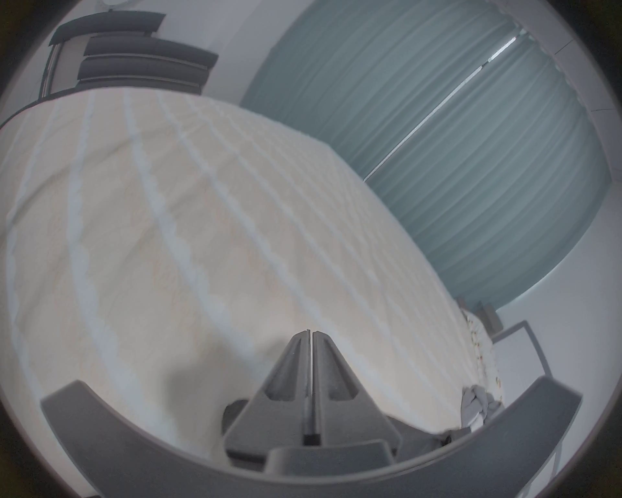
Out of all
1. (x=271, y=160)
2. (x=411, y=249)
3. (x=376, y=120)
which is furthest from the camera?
(x=376, y=120)

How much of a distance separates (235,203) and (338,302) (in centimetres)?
16.5

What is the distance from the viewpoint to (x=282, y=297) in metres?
0.150

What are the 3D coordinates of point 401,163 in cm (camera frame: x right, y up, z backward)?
(65.6, 61.5, -104.6)

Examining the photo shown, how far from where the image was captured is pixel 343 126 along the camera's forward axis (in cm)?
112.3

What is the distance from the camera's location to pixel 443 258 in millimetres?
1121

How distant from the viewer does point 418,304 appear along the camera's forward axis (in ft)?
1.172

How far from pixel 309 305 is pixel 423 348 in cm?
27.6

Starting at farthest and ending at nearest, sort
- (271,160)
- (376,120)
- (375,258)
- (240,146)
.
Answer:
(376,120) → (375,258) → (271,160) → (240,146)

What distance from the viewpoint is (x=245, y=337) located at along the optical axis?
0.109 m

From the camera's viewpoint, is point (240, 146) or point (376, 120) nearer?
point (240, 146)

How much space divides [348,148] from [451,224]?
98.0 cm

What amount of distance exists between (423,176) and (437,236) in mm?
464

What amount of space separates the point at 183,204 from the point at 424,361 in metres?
0.420

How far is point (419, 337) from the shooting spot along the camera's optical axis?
10.63 inches

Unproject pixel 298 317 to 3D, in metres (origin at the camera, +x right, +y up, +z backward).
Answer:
(-0.011, -0.063, -0.147)

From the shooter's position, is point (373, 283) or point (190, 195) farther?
point (373, 283)

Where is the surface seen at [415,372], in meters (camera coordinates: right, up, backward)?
(0.165, -0.195, -0.199)

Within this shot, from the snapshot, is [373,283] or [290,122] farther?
[290,122]

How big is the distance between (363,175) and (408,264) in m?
0.939

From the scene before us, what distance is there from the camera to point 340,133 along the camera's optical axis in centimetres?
115.6

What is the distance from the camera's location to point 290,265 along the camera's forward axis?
0.179 metres

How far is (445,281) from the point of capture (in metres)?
1.172
